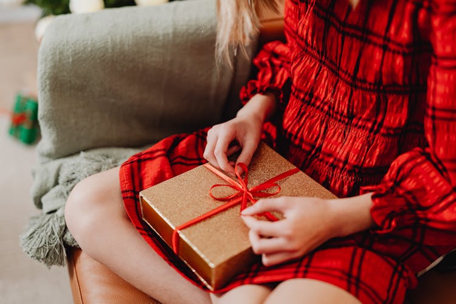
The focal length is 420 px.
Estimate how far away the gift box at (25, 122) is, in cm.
146.8
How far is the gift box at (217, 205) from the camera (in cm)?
57.4
